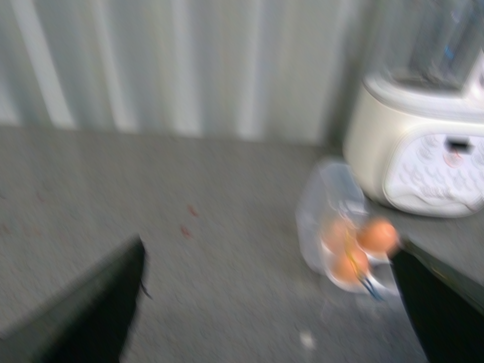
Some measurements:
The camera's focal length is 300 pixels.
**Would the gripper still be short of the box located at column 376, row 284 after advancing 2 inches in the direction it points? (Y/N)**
Y

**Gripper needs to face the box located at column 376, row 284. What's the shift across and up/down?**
right by 5.1 inches, down by 6.8 inches

